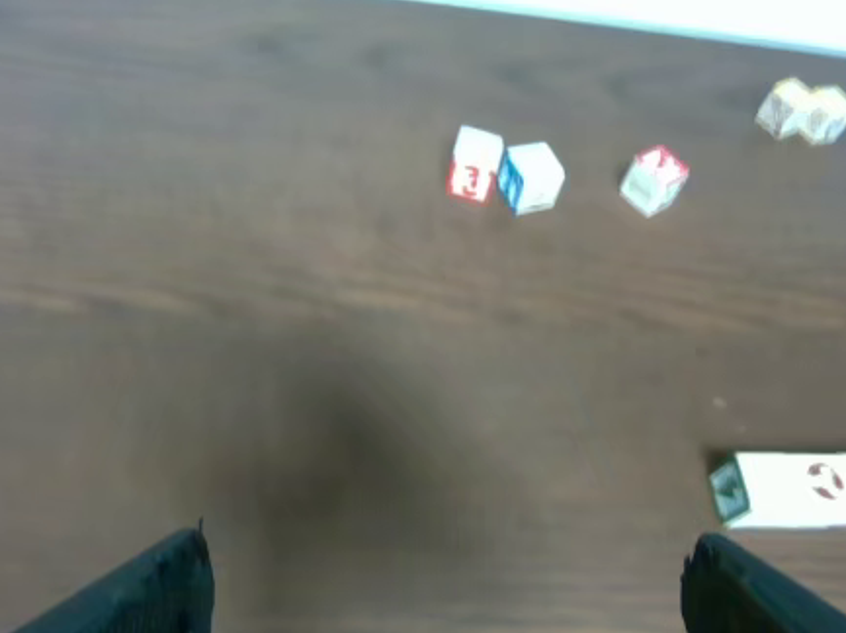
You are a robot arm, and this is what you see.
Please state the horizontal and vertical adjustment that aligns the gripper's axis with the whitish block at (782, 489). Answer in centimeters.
right: 16.3 centimeters, down: 12.8 centimeters
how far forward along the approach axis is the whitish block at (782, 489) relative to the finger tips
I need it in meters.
0.175 meters
